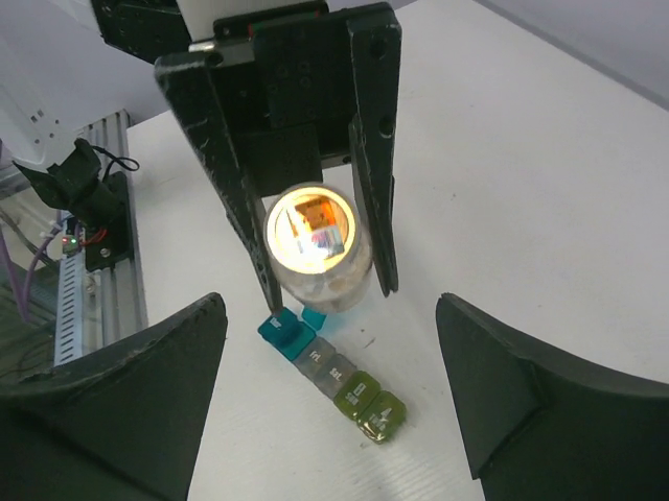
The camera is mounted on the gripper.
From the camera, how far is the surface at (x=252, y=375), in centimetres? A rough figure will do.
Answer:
The z-distance from the camera to the surface at (x=252, y=375) is 43 centimetres.
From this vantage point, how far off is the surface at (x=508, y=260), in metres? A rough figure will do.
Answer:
The camera sees the surface at (x=508, y=260) at a depth of 0.44 metres.
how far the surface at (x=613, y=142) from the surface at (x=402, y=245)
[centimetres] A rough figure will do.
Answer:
The distance separating the surface at (x=613, y=142) and the surface at (x=402, y=245) is roughly 30 centimetres.
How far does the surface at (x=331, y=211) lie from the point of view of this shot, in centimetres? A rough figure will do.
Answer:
The surface at (x=331, y=211) has a depth from the camera of 16 centimetres.
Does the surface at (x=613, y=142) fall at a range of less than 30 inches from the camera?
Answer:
Yes.
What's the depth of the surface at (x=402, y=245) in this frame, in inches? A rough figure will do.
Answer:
The depth of the surface at (x=402, y=245) is 19 inches.
